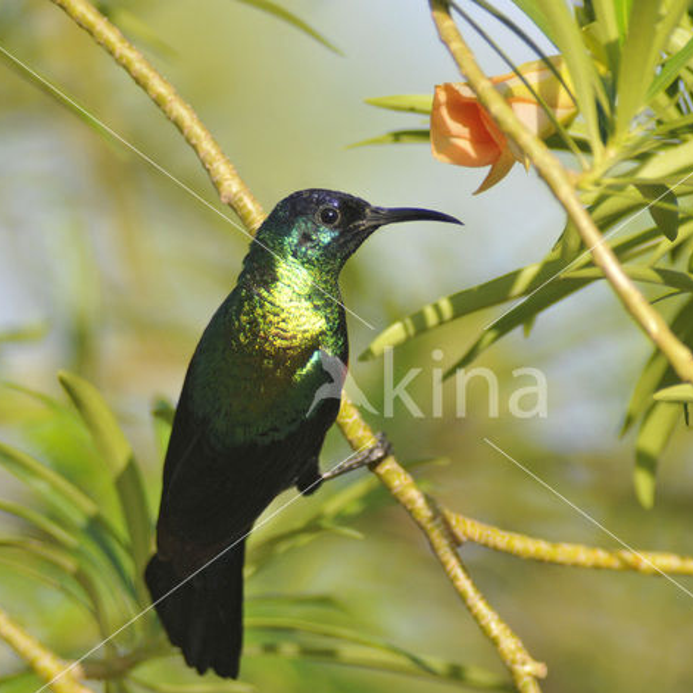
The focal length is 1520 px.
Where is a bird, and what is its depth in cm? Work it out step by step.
Location: (255, 414)
Edge pixels: (180, 648), (334, 193)
Apparent span = √((334 − 180)² + (648 − 193)²) = 480 px
Real span ≈ 10.8 cm
Distance from the camera = focal length × real span / apparent span = 1520 × 10.8 / 480 = 34.2 cm
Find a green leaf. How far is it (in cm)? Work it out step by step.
Location: (362, 652)
Edge pixels: (244, 626), (509, 684)
Apparent span = √((509 − 244)² + (684 − 626)²) = 271 px
Real span ≈ 6.2 cm
Distance from the camera = focal length × real span / apparent span = 1520 × 6.2 / 271 = 34.8 cm
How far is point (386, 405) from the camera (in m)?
0.416
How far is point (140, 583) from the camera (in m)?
0.350
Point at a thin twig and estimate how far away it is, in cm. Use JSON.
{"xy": [649, 556], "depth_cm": 31.6}
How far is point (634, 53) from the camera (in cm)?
24.8
